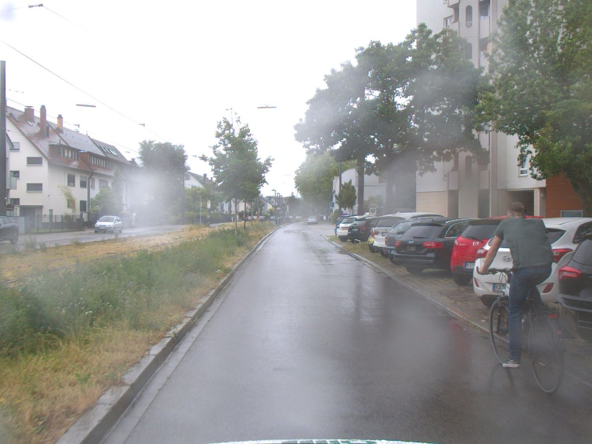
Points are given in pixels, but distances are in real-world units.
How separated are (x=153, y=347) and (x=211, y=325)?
6.87ft

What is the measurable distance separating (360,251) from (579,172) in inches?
371

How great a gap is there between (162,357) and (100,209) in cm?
6050

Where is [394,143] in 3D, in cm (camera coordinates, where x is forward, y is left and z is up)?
(2919, -480, 369)

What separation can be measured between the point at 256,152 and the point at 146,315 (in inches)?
1114

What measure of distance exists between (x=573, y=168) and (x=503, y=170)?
819 inches

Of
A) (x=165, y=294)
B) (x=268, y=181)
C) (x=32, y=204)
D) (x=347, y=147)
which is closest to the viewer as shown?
(x=165, y=294)

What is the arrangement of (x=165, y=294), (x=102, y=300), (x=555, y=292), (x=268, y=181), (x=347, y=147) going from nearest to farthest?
(x=555, y=292)
(x=102, y=300)
(x=165, y=294)
(x=347, y=147)
(x=268, y=181)

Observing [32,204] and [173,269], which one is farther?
[32,204]

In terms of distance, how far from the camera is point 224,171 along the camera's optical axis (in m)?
29.9

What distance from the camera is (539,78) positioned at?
866 inches

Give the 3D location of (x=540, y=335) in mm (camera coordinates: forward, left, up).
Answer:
(5552, -2267, -1007)

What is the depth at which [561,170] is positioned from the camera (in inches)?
863

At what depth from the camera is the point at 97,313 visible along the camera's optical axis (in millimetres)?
7485

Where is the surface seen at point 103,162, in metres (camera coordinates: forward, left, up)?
(79.31, 25.50, 7.55)

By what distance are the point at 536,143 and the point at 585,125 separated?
191 cm

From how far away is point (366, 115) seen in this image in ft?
83.0

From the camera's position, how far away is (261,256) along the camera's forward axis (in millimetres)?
22602

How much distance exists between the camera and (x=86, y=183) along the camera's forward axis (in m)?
71.4

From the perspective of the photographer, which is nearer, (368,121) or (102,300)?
(102,300)

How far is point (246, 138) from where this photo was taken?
30340 mm

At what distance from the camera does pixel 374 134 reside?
93.8ft
